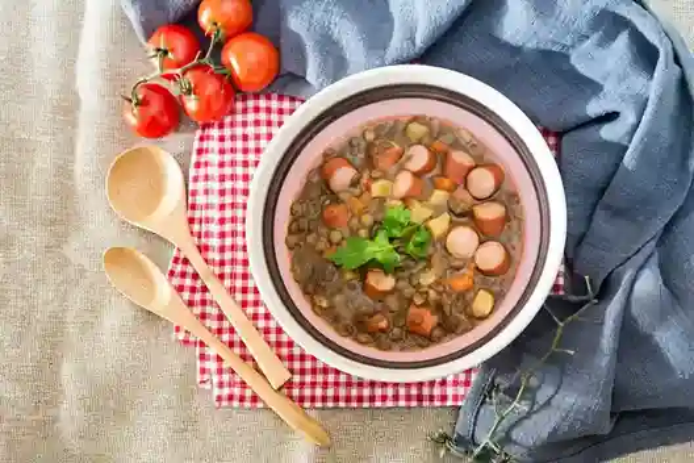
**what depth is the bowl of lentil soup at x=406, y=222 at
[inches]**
approximately 38.7 in

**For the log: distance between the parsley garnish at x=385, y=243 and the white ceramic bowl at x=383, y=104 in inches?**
approximately 3.5 in

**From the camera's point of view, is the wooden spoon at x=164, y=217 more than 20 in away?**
yes

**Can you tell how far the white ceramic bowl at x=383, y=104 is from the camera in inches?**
approximately 39.2 in

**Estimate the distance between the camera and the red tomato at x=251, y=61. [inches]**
approximately 40.7 in

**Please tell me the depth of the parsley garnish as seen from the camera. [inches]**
approximately 38.5 in

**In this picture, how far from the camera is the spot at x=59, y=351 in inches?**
approximately 41.7 in

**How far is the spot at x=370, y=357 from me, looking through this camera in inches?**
approximately 38.6 in

